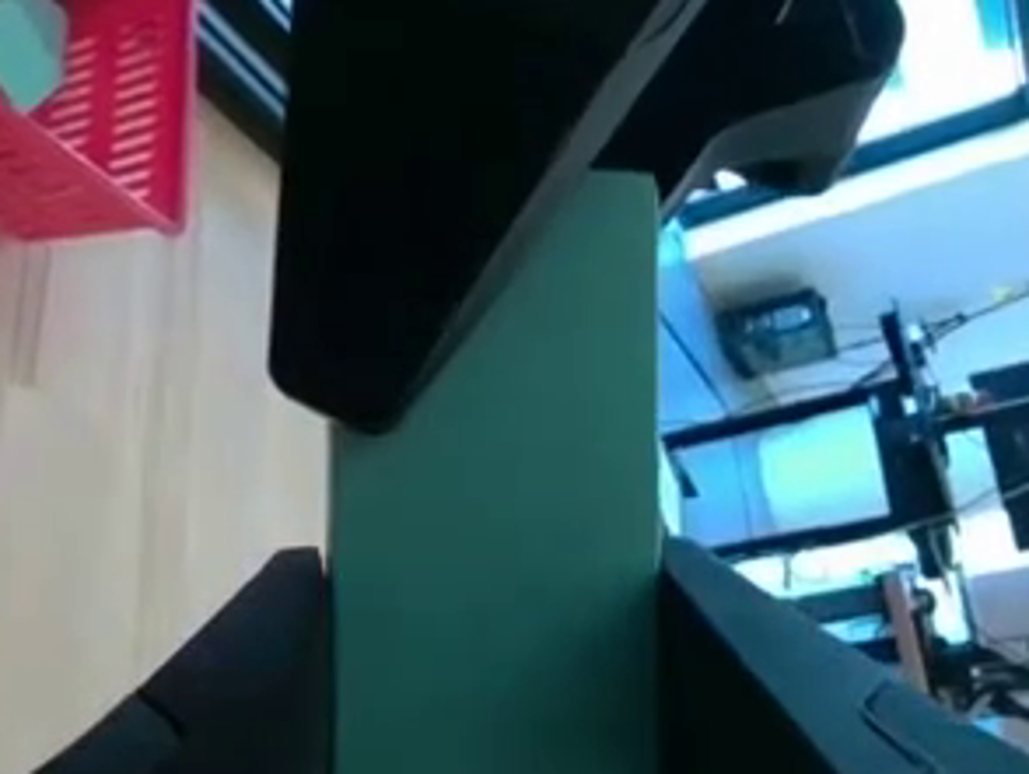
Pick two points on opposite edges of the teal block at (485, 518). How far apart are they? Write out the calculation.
Physical size ~ 2.8 cm
Opposite edges: (334, 518), (659, 518)
Size in the image = 659 - 334 = 325 px
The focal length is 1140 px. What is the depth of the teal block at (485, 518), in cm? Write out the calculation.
Depth = focal length * physical size / size in the image = 1140 * 2.8 / 325 = 9.8 cm
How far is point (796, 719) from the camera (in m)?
0.070
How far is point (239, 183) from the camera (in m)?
0.497
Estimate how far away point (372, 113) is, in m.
0.086
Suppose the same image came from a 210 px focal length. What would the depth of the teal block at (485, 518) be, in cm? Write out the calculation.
Depth = focal length * physical size / size in the image = 210 * 2.8 / 325 = 1.8 cm
